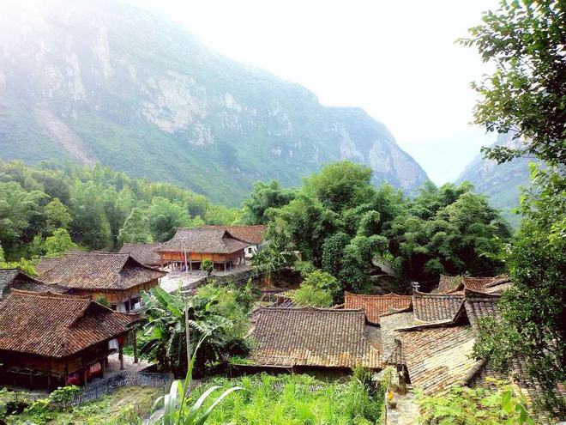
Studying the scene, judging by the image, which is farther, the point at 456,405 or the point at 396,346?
the point at 396,346

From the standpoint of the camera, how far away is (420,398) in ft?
18.6

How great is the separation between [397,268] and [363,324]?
20564 mm

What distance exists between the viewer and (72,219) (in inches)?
2008

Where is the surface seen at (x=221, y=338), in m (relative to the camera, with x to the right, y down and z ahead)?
(-2.69, 5.54, 17.97)

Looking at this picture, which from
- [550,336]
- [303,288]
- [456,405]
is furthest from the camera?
[303,288]

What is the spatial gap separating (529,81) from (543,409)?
209 inches

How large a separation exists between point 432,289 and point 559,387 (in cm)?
2835

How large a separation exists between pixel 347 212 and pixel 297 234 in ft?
17.7

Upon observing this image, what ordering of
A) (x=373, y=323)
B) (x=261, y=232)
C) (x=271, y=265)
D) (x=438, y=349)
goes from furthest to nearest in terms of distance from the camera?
(x=261, y=232) → (x=271, y=265) → (x=373, y=323) → (x=438, y=349)

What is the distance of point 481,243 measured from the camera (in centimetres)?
3562

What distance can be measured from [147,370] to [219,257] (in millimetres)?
20350

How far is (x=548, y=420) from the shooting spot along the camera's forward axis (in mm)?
5812

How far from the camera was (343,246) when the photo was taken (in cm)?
3644

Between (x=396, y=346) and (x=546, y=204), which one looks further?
(x=396, y=346)

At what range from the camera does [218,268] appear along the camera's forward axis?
1614 inches

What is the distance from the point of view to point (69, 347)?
688 inches

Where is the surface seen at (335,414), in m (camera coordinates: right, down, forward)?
(1.54, 5.88, 11.94)

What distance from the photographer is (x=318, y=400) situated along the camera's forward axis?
504 inches

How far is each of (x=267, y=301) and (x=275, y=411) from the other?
22186mm

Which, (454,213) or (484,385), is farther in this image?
(454,213)

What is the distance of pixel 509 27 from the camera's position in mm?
7191

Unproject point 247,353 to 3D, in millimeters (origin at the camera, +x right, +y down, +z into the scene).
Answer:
(-1653, 6530, 18984)
